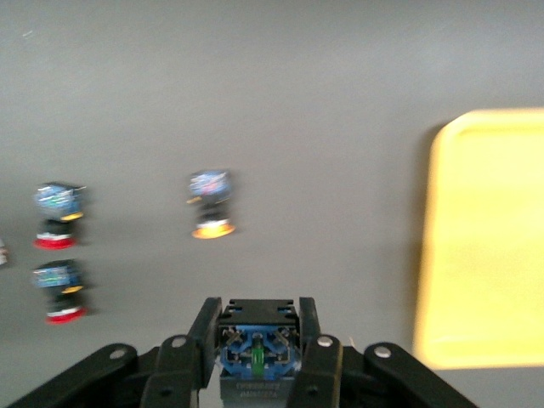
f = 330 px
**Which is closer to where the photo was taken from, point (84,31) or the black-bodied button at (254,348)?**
That would be the black-bodied button at (254,348).

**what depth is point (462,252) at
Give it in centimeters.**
That's 42.6 centimeters.

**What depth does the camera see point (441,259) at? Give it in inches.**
I'd say 16.8 inches.

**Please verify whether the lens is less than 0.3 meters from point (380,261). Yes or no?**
no

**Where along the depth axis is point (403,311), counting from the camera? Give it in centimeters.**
Somewhere near 44.5 centimeters.

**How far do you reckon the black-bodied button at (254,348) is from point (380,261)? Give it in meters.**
roughly 0.328 meters

